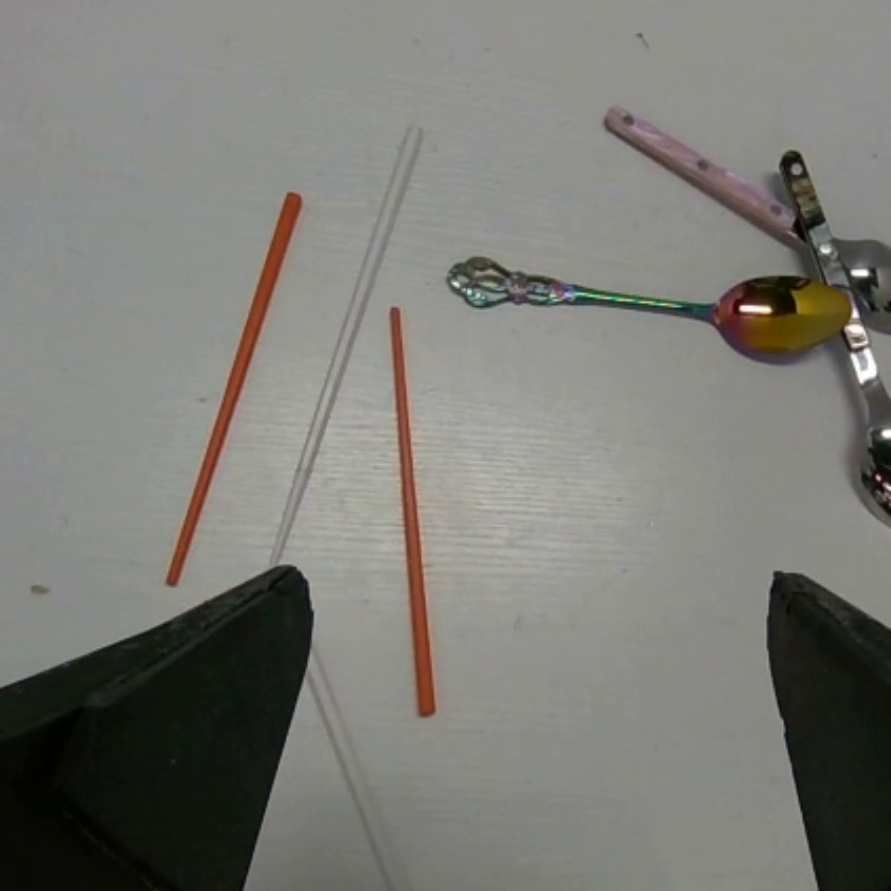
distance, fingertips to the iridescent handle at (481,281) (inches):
11.3
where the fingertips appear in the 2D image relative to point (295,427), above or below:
below
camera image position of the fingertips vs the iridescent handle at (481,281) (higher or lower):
lower
